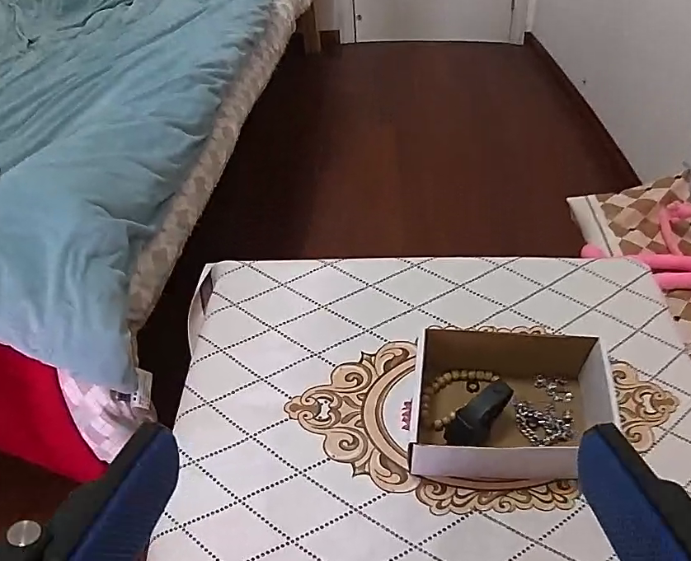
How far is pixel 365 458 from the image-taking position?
0.462 meters

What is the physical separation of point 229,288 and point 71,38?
50.05 inches

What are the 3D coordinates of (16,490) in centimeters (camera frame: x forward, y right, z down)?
(89.2, -74.6, 46.7)

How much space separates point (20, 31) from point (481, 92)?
6.204ft

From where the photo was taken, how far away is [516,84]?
6.619 feet

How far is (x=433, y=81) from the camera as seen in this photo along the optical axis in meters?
2.045

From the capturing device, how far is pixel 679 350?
50.7 centimetres

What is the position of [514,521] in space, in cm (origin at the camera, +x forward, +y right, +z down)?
(40.3, 15.1, 21.8)

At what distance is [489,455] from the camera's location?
39.2 cm

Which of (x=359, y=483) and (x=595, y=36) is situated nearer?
(x=359, y=483)

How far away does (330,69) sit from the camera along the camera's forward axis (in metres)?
2.192

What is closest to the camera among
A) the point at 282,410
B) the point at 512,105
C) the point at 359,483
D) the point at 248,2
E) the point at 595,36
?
the point at 359,483

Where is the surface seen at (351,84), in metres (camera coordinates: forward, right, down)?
(2.055, 0.020, -0.838)

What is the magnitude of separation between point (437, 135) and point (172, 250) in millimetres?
1240

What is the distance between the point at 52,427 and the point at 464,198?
1239 millimetres

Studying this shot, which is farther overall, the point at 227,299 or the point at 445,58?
the point at 445,58

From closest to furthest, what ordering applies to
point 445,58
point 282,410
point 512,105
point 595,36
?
1. point 282,410
2. point 595,36
3. point 512,105
4. point 445,58

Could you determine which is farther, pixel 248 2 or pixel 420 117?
pixel 420 117

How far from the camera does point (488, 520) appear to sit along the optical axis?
0.406m

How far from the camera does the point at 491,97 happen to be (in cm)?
193.0

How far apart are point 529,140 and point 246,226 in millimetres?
1038

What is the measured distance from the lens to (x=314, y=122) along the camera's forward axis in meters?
1.830

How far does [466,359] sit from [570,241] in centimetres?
98.3
